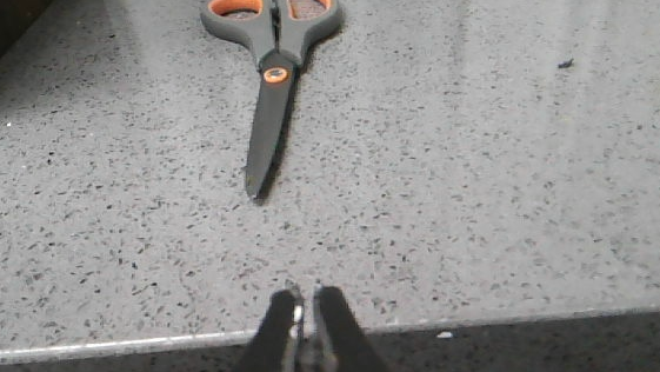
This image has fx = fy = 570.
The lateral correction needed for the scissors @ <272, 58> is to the left.
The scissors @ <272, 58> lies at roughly 28.0cm from the camera.
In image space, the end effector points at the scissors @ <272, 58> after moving up.
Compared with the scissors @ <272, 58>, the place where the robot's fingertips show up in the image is lower.
